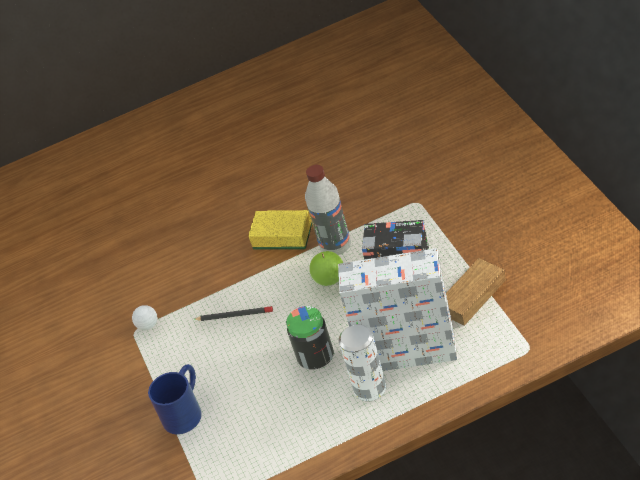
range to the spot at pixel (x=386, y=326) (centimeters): 199
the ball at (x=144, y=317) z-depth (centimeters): 221
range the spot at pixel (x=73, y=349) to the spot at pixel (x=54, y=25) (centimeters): 67
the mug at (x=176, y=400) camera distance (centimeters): 201
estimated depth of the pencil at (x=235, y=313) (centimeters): 221
